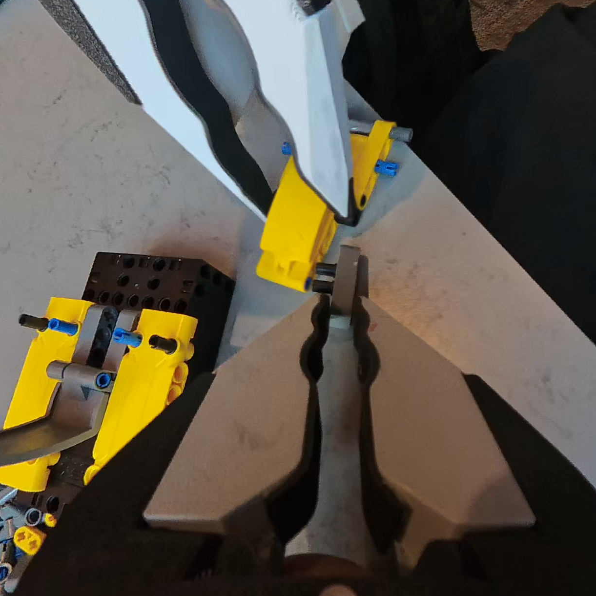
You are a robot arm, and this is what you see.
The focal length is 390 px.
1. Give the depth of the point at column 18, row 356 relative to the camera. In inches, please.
Somewhere near 8.7 inches.
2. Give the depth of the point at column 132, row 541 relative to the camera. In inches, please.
Somewhere near 2.4 inches.
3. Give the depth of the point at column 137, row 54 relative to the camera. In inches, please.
Somewhere near 5.5 inches.
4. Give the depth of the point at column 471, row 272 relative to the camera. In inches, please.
Somewhere near 5.5 inches.
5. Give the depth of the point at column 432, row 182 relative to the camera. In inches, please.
Somewhere near 6.2 inches.
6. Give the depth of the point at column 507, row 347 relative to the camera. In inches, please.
Somewhere near 5.0 inches.
